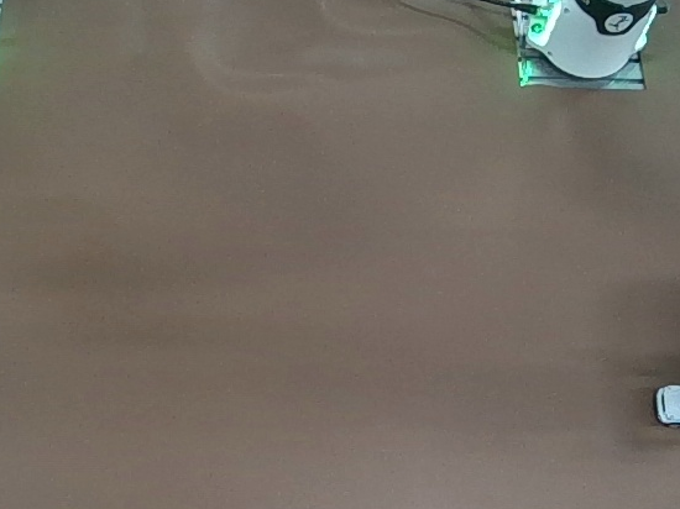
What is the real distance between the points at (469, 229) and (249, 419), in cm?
42.3
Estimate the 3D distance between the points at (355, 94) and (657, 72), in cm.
47.2
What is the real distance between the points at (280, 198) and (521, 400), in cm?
44.4
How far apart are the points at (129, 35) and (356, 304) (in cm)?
56.3
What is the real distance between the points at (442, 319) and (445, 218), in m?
0.16
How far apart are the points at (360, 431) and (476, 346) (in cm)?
20.4
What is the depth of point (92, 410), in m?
1.08
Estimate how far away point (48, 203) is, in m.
1.18
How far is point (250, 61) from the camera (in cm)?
124.7
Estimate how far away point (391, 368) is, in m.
1.10
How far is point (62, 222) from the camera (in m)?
1.17
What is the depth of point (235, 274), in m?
1.14
